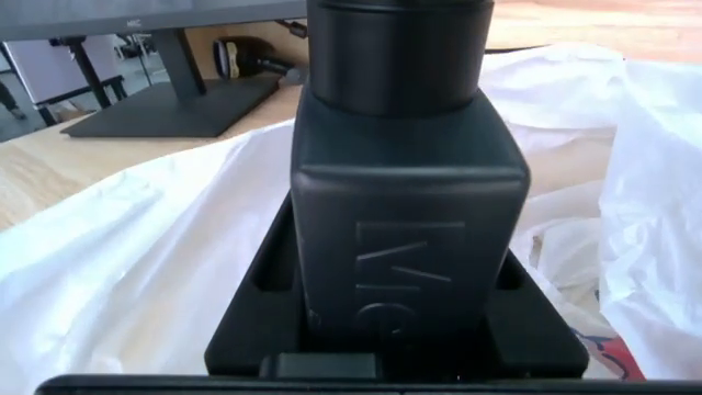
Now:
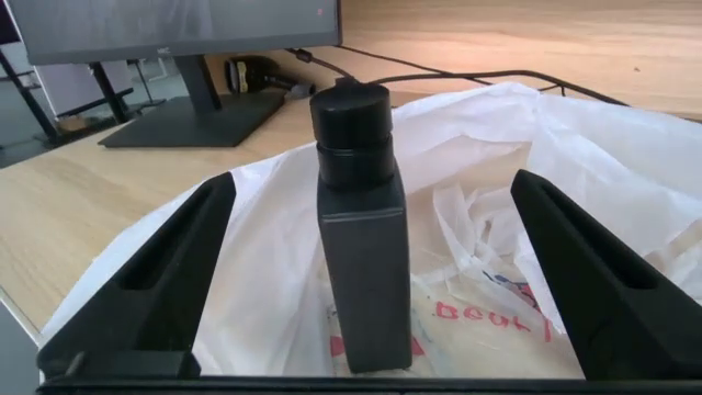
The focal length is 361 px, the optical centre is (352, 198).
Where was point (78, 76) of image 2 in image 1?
[59, 59]
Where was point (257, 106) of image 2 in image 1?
[246, 90]
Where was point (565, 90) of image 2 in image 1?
hidden
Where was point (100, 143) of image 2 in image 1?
[63, 131]
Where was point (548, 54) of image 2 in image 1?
[594, 27]
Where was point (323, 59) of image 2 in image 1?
hidden
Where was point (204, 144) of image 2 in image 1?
[180, 133]
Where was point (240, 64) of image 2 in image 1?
[230, 44]
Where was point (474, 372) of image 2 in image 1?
out of view
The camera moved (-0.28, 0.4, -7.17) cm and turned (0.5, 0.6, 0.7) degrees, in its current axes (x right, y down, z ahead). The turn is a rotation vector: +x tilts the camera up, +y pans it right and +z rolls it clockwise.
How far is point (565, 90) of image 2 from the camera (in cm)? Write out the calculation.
Match in image 1: hidden, so can't triangulate
Depth ~ 43.8 cm
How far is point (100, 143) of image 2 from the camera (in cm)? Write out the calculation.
Match in image 1: (63, 131)
Lens distortion: small
Without the rotation = (63, 131) rotated by (-0.5, -0.6, -0.7) degrees = (56, 137)
Shift in x = 56 - 100 = -44 px
Pixels from centre = 56 - 352 = -296 px
Depth = (focal length * move right - pixels from centre * move ahead) / shift = (361 * (-0.28) - (-296) * (-7.17)) / (-44) = (-101.08 - 2122.32) / (-44) = -2223.4 / (-44) = 50.5 cm
